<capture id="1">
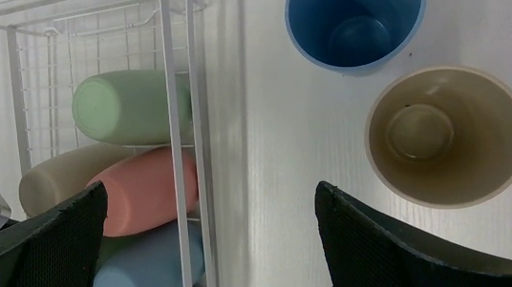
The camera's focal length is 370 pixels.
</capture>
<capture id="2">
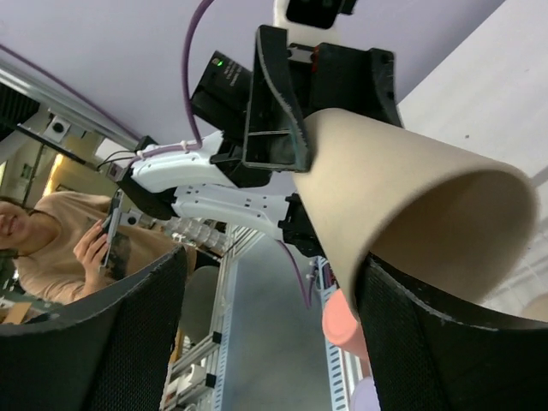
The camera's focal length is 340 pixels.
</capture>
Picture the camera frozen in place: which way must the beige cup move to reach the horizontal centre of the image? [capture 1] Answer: Left
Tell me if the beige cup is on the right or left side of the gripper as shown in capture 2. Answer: Right
